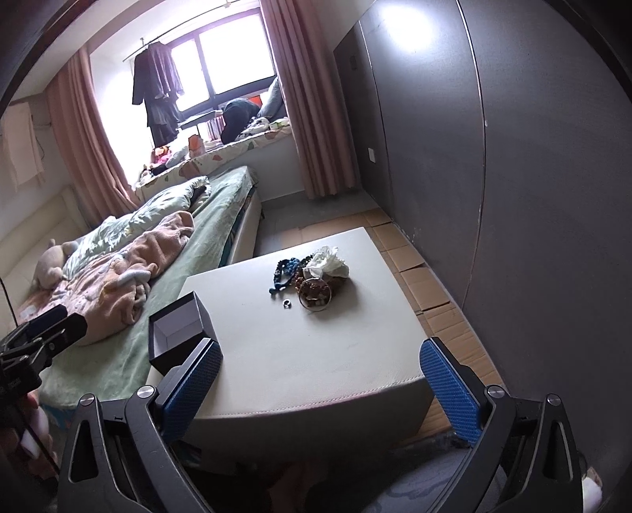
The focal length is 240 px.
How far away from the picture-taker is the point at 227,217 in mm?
993

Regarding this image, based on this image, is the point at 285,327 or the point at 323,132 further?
the point at 323,132

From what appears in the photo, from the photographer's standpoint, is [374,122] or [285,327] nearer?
[285,327]

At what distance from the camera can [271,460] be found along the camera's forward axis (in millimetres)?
433

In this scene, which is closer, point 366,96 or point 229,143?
point 366,96

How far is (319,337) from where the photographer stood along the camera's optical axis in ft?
1.058

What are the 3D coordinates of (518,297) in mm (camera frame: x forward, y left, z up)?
(450, -493, -64)

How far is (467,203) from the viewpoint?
0.600m

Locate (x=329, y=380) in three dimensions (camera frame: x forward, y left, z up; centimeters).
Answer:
(26.5, -1.1, -12.7)

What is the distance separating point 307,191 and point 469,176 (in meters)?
1.374

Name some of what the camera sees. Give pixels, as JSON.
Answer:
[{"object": "small ring", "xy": [286, 303]}]

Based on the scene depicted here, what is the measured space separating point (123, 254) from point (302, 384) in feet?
2.380

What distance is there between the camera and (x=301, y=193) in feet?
6.333

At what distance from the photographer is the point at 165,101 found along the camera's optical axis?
1.540 meters

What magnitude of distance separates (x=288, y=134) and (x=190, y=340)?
5.742 ft

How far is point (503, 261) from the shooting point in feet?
1.624

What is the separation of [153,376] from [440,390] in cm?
41.8

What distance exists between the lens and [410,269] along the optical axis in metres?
1.032
